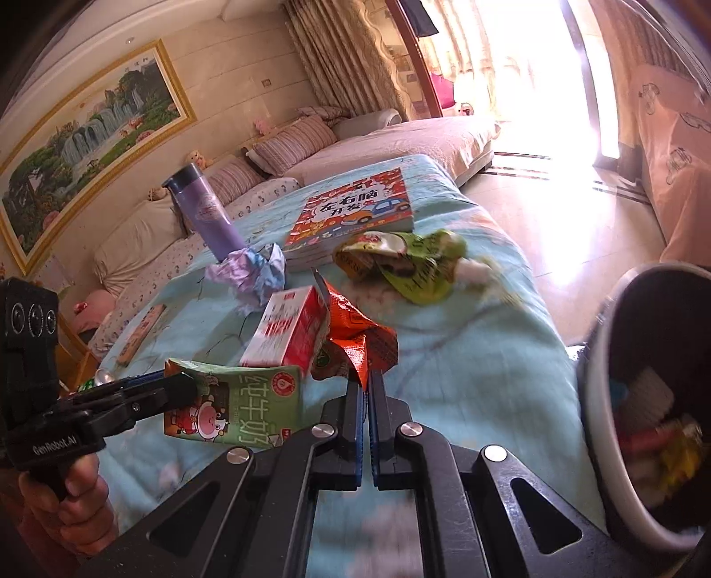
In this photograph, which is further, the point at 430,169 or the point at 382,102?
the point at 382,102

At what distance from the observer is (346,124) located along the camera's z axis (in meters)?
2.102

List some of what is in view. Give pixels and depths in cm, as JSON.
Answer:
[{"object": "orange-red crinkled foil snack wrapper", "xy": [360, 337], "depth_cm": 12.7}]

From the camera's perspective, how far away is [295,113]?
2248 millimetres

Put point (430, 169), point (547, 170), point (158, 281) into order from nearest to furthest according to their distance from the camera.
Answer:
point (430, 169), point (158, 281), point (547, 170)

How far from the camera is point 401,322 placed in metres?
0.211

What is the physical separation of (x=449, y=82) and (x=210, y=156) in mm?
2824

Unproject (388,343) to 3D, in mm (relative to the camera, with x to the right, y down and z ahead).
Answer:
(14, 19, 138)

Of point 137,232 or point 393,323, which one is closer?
point 393,323

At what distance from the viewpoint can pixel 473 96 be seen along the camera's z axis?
7.883ft

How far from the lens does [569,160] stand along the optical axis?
140.3cm

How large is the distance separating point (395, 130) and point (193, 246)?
1484 mm

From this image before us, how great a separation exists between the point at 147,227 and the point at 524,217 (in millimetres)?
2453

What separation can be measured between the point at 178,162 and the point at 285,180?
44.54 inches

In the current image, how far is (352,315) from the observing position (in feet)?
0.430

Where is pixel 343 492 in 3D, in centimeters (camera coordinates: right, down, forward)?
(-1.0, 10.7, 13.0)

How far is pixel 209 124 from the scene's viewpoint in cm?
175.1

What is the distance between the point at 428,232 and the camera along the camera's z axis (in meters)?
0.283
